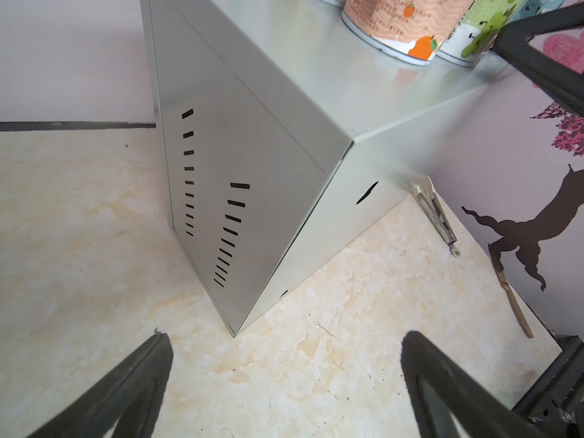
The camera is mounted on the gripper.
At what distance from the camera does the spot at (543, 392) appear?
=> 19.2 inches
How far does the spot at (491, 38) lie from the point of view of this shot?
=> 7.5 inches
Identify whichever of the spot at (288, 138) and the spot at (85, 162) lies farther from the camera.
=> the spot at (85, 162)
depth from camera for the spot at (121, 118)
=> 20.3 inches
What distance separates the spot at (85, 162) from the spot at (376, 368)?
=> 23.6 inches
